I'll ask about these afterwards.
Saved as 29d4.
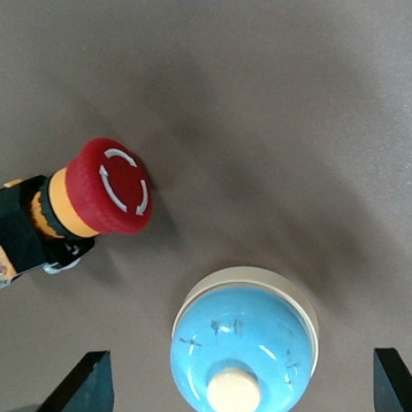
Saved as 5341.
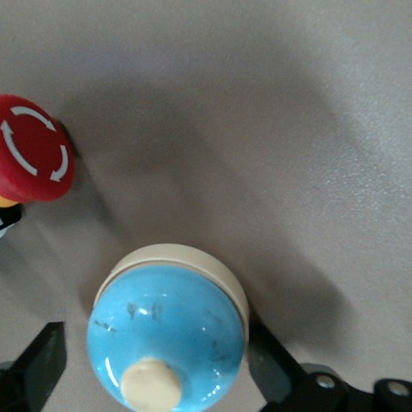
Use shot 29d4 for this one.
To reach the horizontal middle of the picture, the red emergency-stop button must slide right.
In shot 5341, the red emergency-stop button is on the left.
